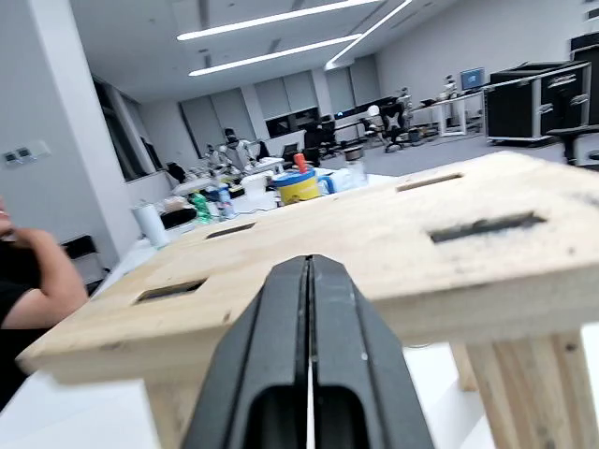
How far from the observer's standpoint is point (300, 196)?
554mm

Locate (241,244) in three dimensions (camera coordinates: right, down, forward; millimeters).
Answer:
(-41, 0, 177)

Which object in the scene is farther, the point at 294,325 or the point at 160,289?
the point at 160,289

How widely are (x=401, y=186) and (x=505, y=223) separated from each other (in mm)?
90

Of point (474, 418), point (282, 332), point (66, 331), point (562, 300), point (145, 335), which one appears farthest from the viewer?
point (474, 418)

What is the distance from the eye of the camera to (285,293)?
0.076 meters

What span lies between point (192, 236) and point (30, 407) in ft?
1.626

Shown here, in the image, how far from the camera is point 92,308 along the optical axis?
0.149 meters

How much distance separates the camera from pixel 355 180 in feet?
3.092

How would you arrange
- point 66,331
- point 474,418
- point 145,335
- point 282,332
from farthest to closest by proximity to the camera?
point 474,418, point 66,331, point 145,335, point 282,332

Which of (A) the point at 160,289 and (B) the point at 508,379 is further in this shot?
(A) the point at 160,289

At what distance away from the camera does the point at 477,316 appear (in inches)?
3.74

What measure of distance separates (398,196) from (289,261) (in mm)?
111

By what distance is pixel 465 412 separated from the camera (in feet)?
0.848

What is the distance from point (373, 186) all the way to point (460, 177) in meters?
0.058

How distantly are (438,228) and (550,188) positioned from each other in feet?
0.195

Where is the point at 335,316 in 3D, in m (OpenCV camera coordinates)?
(0.007, 0.017, 0.067)

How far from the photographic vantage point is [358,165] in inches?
36.12

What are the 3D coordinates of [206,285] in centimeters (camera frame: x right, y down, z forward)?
(-4.8, 2.0, 13.8)

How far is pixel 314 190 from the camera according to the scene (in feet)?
1.842

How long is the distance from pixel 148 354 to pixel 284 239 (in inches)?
3.38

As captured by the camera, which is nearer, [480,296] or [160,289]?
[480,296]

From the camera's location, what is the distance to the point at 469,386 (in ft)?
0.895
